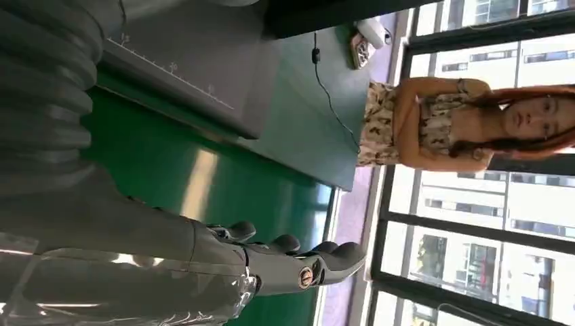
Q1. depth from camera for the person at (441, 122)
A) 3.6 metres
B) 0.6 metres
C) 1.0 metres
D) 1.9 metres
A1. C

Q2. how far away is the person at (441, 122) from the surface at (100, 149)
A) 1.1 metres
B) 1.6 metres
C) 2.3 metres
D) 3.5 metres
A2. A

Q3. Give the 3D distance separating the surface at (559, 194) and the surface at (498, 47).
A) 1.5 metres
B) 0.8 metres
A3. A

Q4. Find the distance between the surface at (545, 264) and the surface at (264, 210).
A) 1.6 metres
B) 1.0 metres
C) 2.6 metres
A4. C

